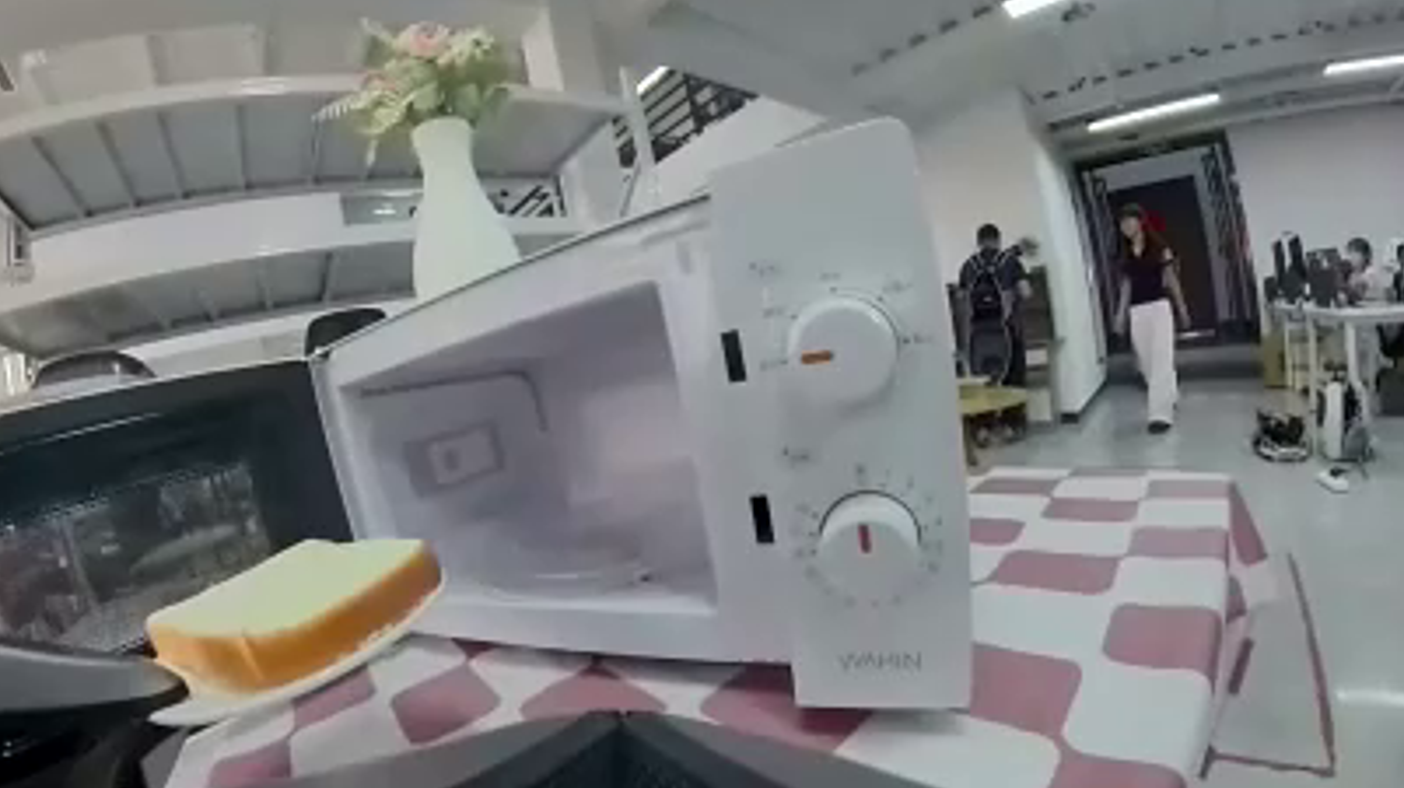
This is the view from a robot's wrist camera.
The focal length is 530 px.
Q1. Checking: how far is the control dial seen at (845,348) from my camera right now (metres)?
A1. 0.172

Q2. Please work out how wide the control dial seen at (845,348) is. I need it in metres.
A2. 0.039

